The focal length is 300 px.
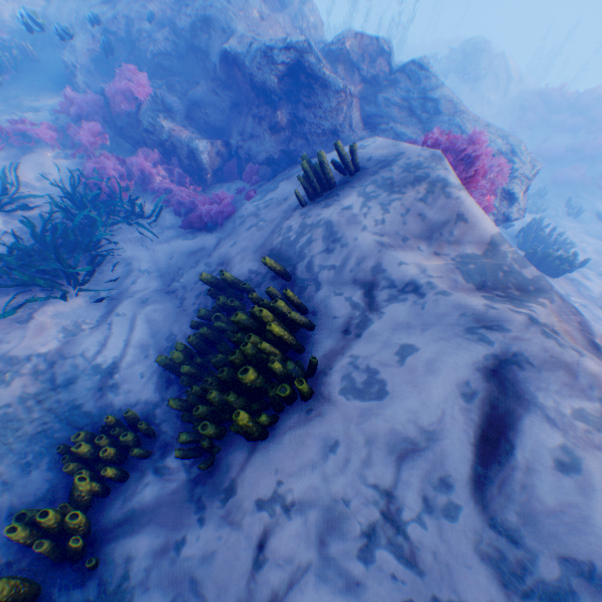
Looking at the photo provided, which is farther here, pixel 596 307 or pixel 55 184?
pixel 596 307

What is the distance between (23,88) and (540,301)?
1501 cm

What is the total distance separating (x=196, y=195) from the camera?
826cm

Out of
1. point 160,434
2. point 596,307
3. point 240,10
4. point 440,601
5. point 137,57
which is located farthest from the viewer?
point 137,57

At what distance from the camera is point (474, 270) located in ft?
11.8

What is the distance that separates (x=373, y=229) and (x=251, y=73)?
633 centimetres

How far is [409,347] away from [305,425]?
4.28 ft

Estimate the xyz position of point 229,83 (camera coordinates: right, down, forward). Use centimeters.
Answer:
(-202, -619, 856)

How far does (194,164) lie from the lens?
8.42 metres

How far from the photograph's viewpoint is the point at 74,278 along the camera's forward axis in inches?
234

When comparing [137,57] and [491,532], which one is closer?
[491,532]

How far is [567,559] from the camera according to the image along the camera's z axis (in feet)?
5.89

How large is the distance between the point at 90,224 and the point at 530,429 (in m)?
8.07

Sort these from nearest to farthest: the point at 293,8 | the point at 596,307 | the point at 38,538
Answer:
the point at 38,538, the point at 596,307, the point at 293,8

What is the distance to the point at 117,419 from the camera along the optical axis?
144 inches

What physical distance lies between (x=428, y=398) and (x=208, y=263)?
16.1 feet

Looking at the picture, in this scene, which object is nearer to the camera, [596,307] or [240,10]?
[596,307]

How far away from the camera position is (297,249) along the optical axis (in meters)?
4.68

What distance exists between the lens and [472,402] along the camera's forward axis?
245 cm

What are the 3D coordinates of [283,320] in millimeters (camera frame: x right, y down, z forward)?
(-218, 242, 3771)

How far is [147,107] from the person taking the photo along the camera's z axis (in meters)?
8.30

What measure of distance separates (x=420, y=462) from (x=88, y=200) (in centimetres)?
901

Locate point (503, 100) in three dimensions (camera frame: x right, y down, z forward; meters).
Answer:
(13.48, -13.35, 20.02)
